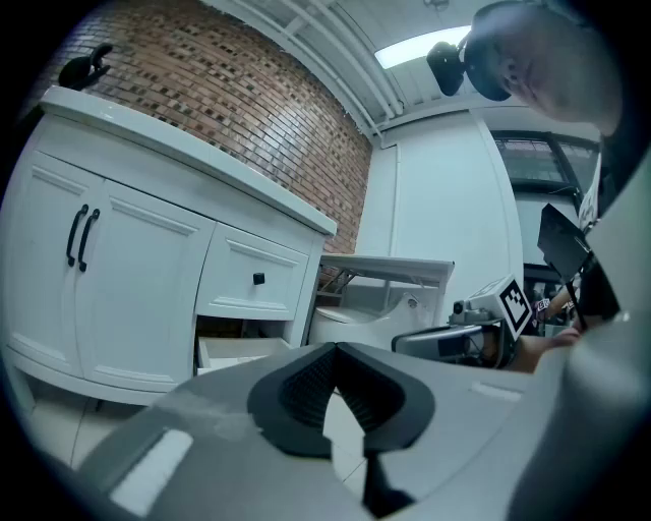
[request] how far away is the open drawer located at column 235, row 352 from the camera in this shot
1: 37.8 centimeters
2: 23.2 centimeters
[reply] 1
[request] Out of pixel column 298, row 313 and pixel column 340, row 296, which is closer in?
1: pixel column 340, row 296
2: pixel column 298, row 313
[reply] 2
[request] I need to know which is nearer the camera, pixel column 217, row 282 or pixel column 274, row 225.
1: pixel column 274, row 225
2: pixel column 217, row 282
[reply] 2
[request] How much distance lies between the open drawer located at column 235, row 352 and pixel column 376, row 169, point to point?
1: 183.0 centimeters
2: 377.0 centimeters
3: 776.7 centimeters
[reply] 1
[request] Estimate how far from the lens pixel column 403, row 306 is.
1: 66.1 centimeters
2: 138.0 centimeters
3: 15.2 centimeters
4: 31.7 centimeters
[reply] 1
